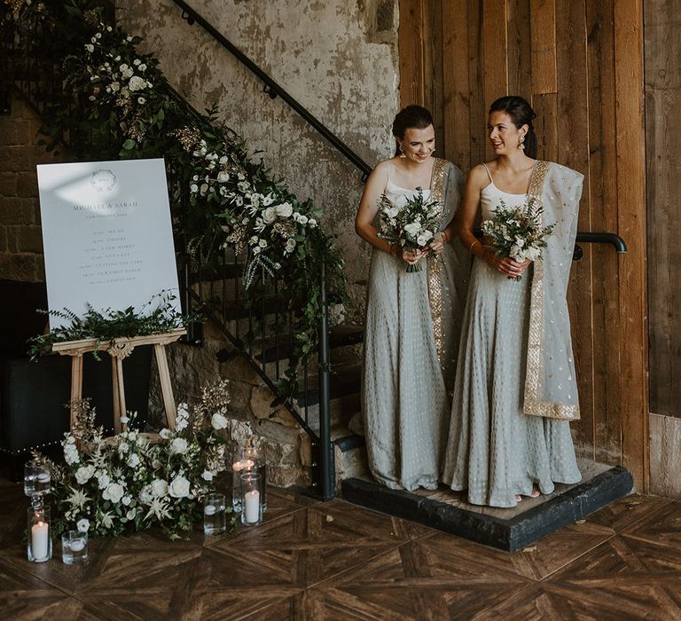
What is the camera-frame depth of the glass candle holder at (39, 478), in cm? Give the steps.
Opposite edges: (37, 464), (37, 496)
Actual span parallel to the image plane ≈ 12.7 cm
Apparent span = 496 − 464 = 32 px
Focal length ≈ 860 px
Distance from the camera = focal length × actual span / apparent span = 860 × 12.7 / 32 = 341.3 cm
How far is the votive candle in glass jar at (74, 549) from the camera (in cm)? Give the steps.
Opposite edges: (74, 530), (74, 564)
Actual span parallel to the image plane ≈ 12.6 cm
Apparent span = 564 − 530 = 34 px
Distance from the camera = focal length × actual span / apparent span = 860 × 12.6 / 34 = 318.7 cm
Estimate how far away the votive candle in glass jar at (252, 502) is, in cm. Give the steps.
Opposite edges: (251, 471), (251, 525)
Actual span parallel to the image plane ≈ 22.8 cm
Apparent span = 525 − 471 = 54 px
Distance from the camera = focal length × actual span / apparent span = 860 × 22.8 / 54 = 363.1 cm
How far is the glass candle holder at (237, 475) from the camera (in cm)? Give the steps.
Opposite edges: (252, 459), (232, 508)
Actual span parallel to the image plane ≈ 22.7 cm
Apparent span = √((252 − 232)² + (508 − 459)²) = 53 px
Distance from the camera = focal length × actual span / apparent span = 860 × 22.7 / 53 = 368.3 cm
